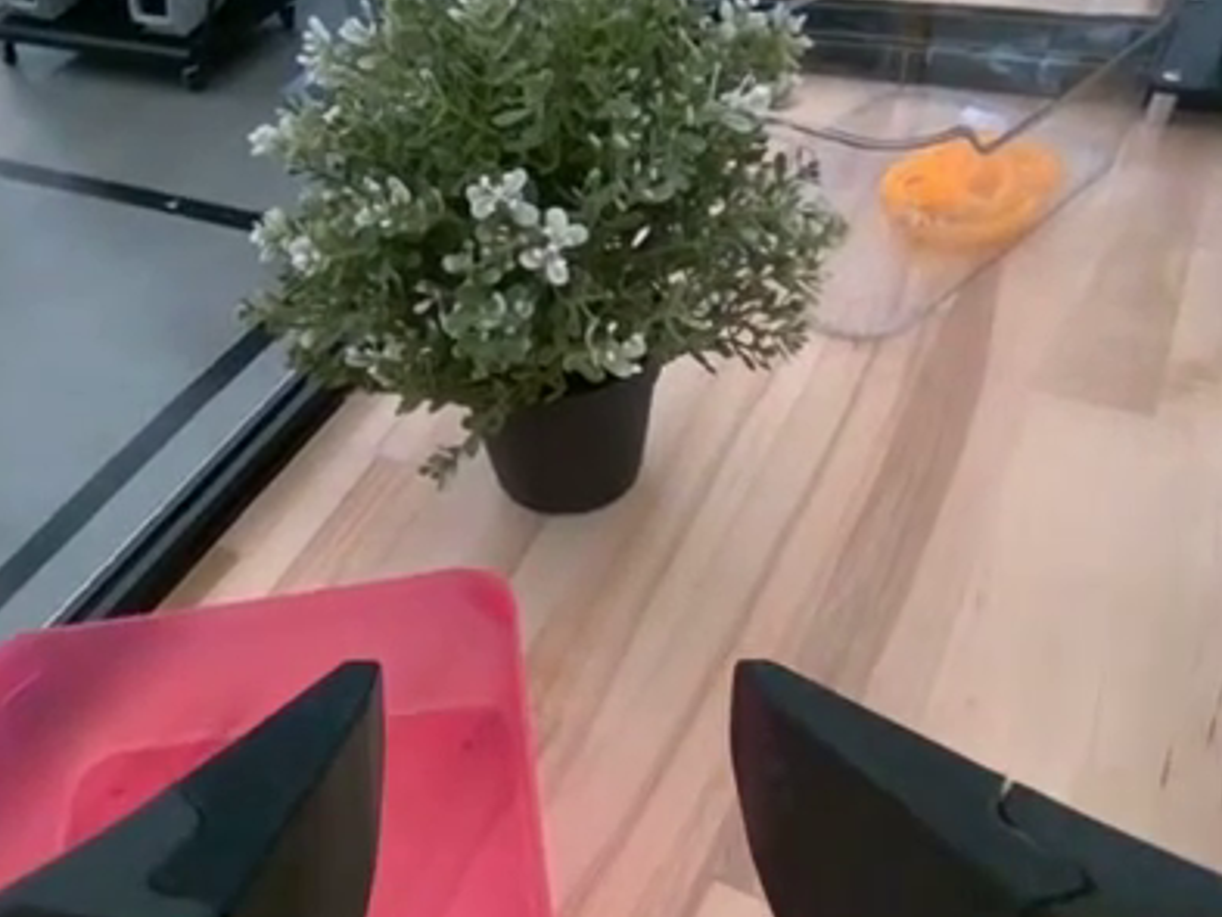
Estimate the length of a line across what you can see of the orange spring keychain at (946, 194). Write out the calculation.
True size: about 9.1 cm
Edge pixels: (881, 194), (1055, 194)
Size in the image = 1055 - 881 = 174 px
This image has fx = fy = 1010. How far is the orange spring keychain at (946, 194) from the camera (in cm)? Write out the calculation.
Depth = focal length * true size / size in the image = 1010 * 9.1 / 174 = 52.8 cm
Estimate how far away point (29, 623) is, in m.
1.636
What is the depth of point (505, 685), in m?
0.366
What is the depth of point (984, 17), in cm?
67.7
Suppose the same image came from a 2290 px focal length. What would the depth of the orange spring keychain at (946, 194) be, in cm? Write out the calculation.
Depth = focal length * true size / size in the image = 2290 * 9.1 / 174 = 119.8 cm
